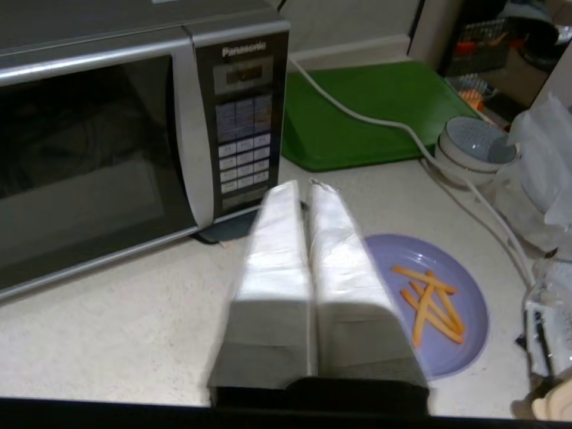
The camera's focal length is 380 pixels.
In this image, the depth of the stacked bowls at x=469, y=149 is roughly 23.2 inches.
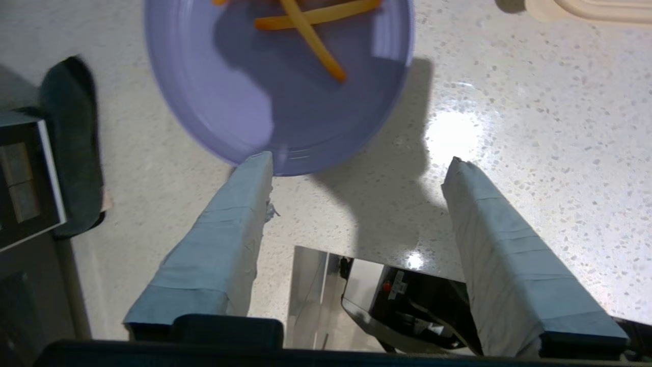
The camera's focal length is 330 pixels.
In this image, the depth of the point at x=18, y=218 is roughly 10.9 inches.
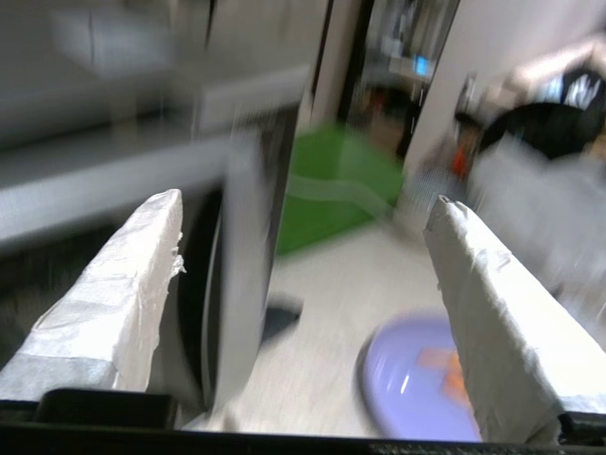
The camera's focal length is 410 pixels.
In this image, the depth of the green tray at x=341, y=183 is roughly 27.5 inches.
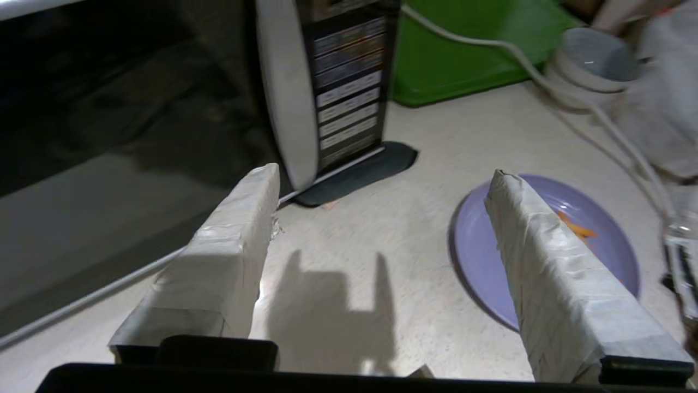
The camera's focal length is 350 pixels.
In this image, the depth of the curved silver handle at x=287, y=93 is roughly 9.9 inches.
